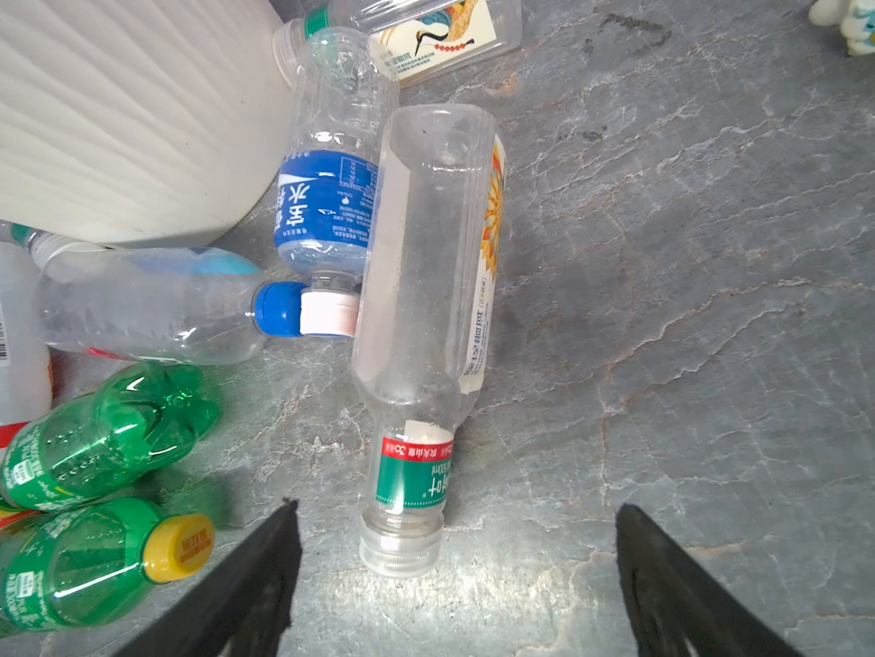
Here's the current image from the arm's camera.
If someone behind the camera can't find the green-labelled bottle at (66, 569), should I say check to the left or right of the long bottle at (420, 347)?
left
If crop_x is updated from the long bottle at (420, 347)'s center x to the green-labelled bottle at (66, 569)'s center x, does the crop move toward the left or right?
left
To drag a selection box from the center of the green-labelled bottle at (66, 569) to the center of the long bottle at (420, 347) in top-origin pixel coordinates, would the y displacement be negative or positive?
negative
